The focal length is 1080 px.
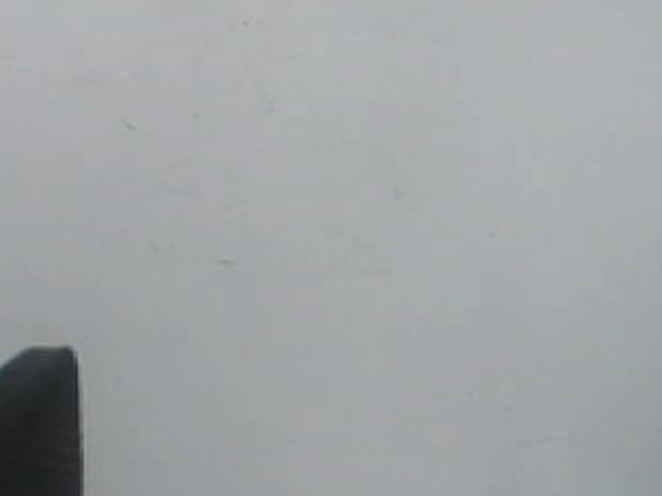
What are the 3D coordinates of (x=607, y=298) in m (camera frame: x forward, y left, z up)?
(0.412, -0.106, -0.019)

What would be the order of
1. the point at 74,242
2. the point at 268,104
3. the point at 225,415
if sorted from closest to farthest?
the point at 225,415
the point at 74,242
the point at 268,104

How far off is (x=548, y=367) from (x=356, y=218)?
0.096 meters

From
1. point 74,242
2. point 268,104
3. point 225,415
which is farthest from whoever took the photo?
point 268,104

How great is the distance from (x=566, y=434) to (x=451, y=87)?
166mm

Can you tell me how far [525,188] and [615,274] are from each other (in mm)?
52

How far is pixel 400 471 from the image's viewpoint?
37.4 cm

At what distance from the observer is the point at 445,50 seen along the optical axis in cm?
48.5

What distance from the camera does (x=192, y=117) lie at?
463 millimetres

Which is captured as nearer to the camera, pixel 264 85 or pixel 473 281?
pixel 473 281

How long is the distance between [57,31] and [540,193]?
0.754ft

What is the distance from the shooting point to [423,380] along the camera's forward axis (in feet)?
1.289

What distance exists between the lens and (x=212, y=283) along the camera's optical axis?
1.365ft

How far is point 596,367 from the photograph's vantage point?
0.396 meters

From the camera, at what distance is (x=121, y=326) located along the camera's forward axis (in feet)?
1.333

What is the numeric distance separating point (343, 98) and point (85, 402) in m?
0.169

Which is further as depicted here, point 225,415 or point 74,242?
point 74,242

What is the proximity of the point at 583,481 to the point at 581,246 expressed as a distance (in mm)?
96

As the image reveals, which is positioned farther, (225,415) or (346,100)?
(346,100)

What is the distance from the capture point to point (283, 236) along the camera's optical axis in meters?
0.428

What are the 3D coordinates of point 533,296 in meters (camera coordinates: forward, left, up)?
(0.412, -0.078, -0.019)

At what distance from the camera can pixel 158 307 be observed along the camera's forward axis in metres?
0.411

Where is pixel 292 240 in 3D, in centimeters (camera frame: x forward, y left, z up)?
(42.7, 1.5, 0.3)
